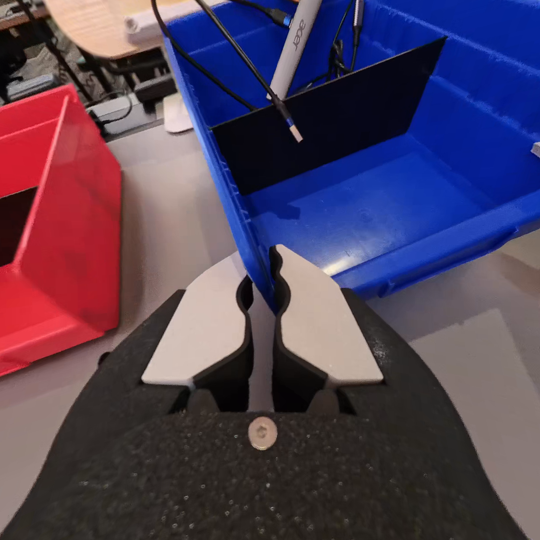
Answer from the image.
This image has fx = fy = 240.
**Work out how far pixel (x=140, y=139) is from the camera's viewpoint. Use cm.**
approx. 39.5 cm

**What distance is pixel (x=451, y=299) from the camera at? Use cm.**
approx. 18.9 cm

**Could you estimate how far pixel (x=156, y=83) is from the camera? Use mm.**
approx. 436 mm

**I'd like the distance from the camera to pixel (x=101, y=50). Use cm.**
approx. 27.1 cm

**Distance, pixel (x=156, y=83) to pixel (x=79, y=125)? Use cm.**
approx. 25.5 cm

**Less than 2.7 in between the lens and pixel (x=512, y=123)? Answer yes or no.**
no

